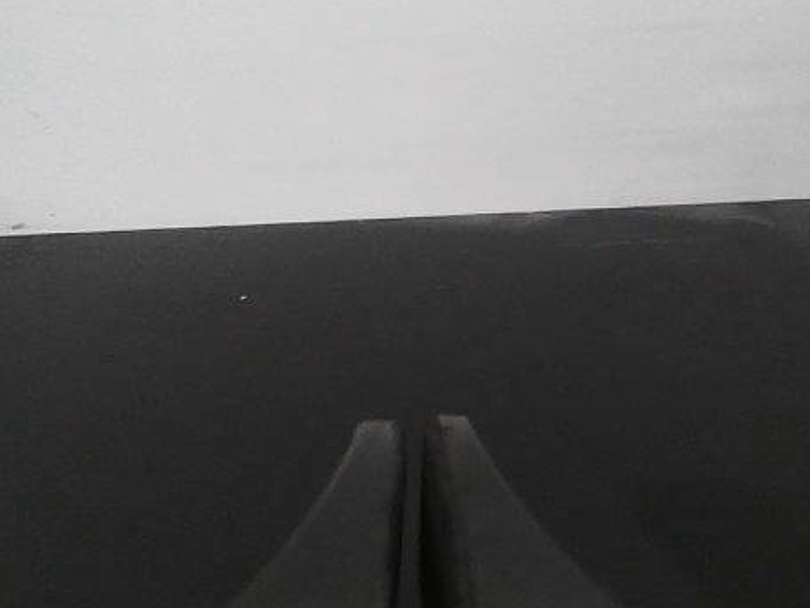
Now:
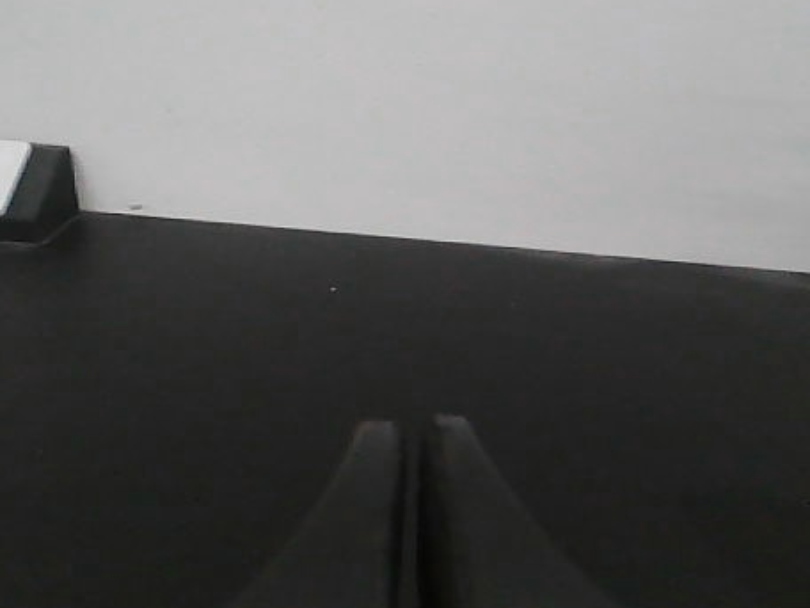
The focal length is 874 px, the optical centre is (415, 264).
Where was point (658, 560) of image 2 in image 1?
[617, 587]
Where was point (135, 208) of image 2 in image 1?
[17, 228]
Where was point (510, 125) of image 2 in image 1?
[416, 86]
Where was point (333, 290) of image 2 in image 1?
[243, 298]
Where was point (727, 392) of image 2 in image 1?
[677, 360]
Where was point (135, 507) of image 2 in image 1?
out of view
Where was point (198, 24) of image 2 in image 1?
[46, 15]
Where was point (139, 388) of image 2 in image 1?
[28, 457]
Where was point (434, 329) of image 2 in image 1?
[357, 331]
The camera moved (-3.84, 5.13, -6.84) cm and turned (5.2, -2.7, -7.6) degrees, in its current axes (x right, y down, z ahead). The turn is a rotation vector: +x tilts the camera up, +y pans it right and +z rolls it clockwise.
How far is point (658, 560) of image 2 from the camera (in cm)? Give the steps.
Same point in image 1: (617, 587)
Lens distortion: small
With the camera's turn undone = (617, 587) rotated by (-5.2, 2.7, 7.6) degrees = (617, 713)
Shift in y = 713 - 560 = 153 px
Pixels from centre = 713 - 264 = 449 px
Depth = (focal length * move down - pixels from centre * move ahead) / shift = (874 * 5.13 - 449 * (-6.84)) / 153 = (4483.62 - (-3071.16)) / 153 = 7554.78 / 153 = 49.4 cm
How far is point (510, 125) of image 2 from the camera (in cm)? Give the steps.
Same point in image 1: (416, 86)
Lens distortion: small
With the camera's turn undone = (416, 86) rotated by (-5.2, 2.7, 7.6) degrees = (475, 171)
Shift in y = 171 - 125 = 46 px
Pixels from centre = 171 - 264 = -93 px
Depth = (focal length * move down - pixels from centre * move ahead) / shift = (874 * 5.13 - (-93) * (-6.84)) / 46 = (4483.62 - 636.12) / 46 = 3847.5 / 46 = 83.6 cm
